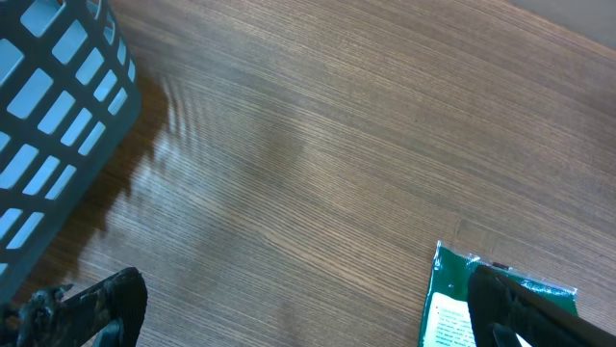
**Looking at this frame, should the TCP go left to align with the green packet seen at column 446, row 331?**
no

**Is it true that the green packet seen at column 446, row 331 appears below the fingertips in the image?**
yes

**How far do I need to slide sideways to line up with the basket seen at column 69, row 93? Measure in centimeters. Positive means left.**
+14.3

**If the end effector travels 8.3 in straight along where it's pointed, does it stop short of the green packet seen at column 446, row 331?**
no

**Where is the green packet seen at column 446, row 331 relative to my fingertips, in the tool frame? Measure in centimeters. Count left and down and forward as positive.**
-11.5, +15.9, +10.4

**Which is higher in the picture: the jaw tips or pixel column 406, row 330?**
the jaw tips

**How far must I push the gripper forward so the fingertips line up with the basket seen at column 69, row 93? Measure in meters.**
0.117

